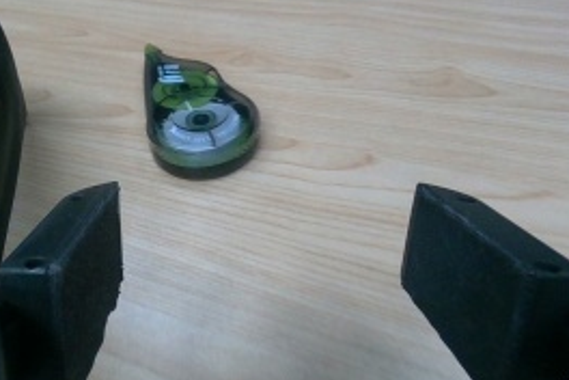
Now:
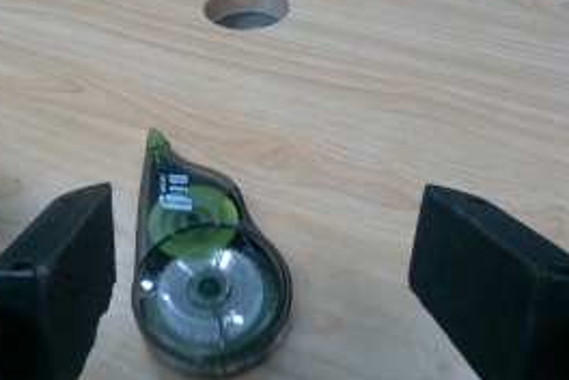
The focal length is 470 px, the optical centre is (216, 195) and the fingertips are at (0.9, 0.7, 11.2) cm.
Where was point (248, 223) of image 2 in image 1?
[226, 84]
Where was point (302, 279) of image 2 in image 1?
[268, 122]
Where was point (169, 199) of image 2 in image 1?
[166, 78]
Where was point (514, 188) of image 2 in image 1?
[417, 60]
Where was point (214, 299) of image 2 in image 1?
[204, 125]
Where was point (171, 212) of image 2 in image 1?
[168, 85]
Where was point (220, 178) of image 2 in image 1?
[203, 65]
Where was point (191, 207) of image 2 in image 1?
[182, 80]
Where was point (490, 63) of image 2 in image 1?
out of view
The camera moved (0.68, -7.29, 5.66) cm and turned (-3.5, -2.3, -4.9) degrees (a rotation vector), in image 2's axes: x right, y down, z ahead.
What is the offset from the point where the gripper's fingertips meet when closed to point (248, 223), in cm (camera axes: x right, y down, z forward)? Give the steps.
In image 1: (226, 84)
Lens distortion: small
With the camera's turn undone = (226, 84) rotated by (3.5, 2.3, 4.9) degrees = (256, 55)
Disparity in y = 55 - 223 = -168 px
Pixels from centre = 55 - 195 = -140 px
Depth = (focal length · move down - pixels from centre · move ahead) / disparity = (470 · (-7.29) - (-140) · 5.66) / (-168) = (-3426.3 - (-792.4)) / (-168) = -2633.9 / (-168) = 15.7 cm
Right of the camera = (x - centre x) · depth / focal length = (248 - 216) · 15.7 / 470 = 1.1 cm
Down from the camera = (y - centre y) · depth / focal length = (223 - 195) · 15.7 / 470 = 0.9 cm
Offset = (right, down, depth) - fingertips = (1.1, 0.9, 15.7) - (0.9, 0.7, 11.2) = (0.2, 0.2, 4.5) cm
Between the fingers? no
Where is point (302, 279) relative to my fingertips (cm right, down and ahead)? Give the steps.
In image 1: (268, 122)
Lens distortion: small
With the camera's turn undone = (268, 122) rotated by (3.5, 2.3, 4.9) degrees = (295, 97)
Disparity in y = 97 - 279 = -182 px
Pixels from centre = 97 - 195 = -98 px
Depth = (focal length · move down - pixels from centre · move ahead) / disparity = (470 · (-7.29) - (-98) · 5.66) / (-182) = (-3426.3 - (-554.68)) / (-182) = -2871.62 / (-182) = 15.8 cm
Right of the camera = (x - centre x) · depth / focal length = (302 - 216) · 15.8 / 470 = 2.9 cm
Down from the camera = (y - centre y) · depth / focal length = (279 - 195) · 15.8 / 470 = 2.8 cm
Offset = (right, down, depth) - fingertips = (2.9, 2.8, 15.8) - (0.9, 0.7, 11.2) = (2.0, 2.1, 4.6) cm
Between the fingers? no
